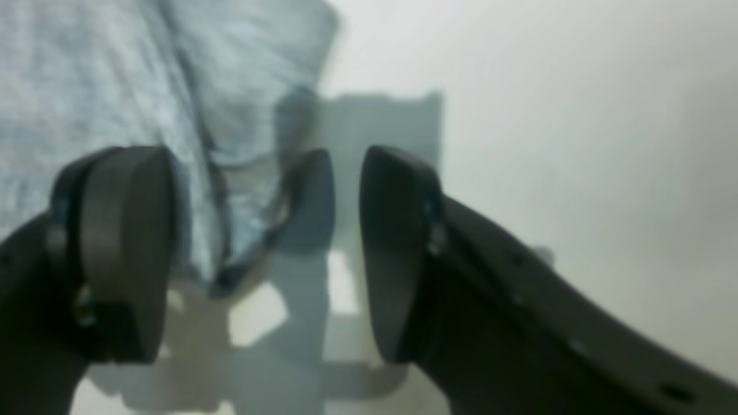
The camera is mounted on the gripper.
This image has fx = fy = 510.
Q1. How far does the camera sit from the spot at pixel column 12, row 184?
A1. 11.8 cm.

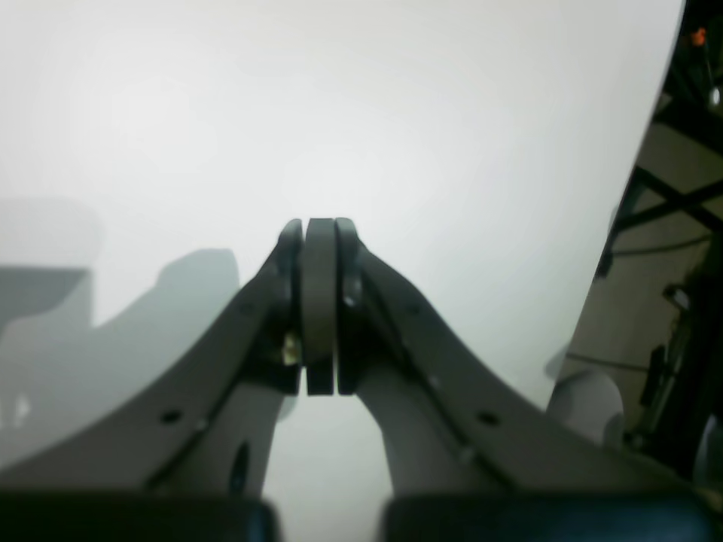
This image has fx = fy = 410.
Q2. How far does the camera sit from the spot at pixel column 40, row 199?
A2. 14.4 cm.

